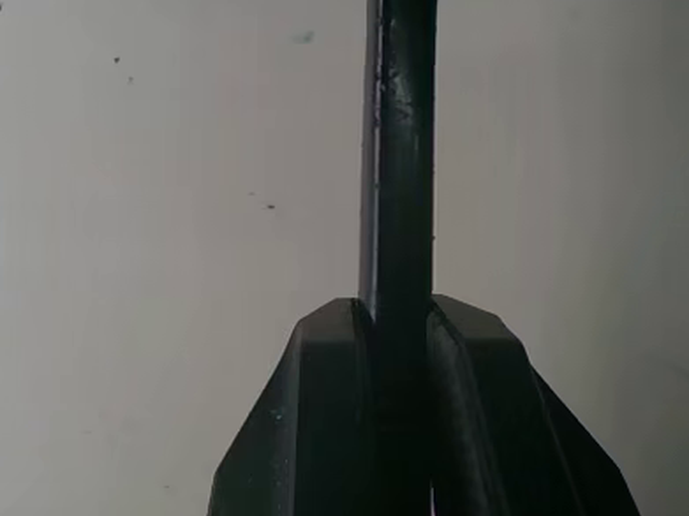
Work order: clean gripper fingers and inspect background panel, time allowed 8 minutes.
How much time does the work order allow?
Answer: 8 minutes
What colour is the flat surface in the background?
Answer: Pale grey
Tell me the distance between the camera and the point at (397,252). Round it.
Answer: 9 centimetres
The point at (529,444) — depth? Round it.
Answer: 7 centimetres
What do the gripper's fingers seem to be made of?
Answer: Hard plastic or metal
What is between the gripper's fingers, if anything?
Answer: A long, straight, dark bar
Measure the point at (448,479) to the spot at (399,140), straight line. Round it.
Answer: 4 centimetres
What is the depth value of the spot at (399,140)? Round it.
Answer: 9 centimetres
